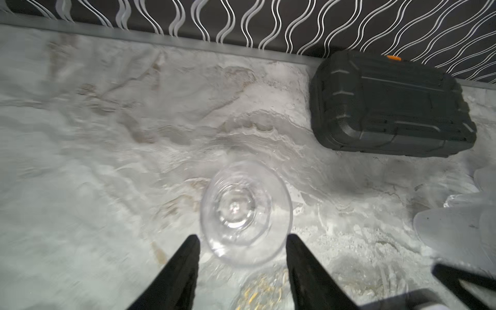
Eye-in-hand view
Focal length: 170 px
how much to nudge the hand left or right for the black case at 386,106 right: 20.0 centimeters
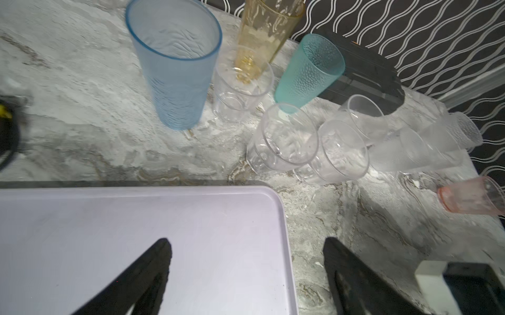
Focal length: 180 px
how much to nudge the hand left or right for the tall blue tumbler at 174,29 left: 8.3 centimeters
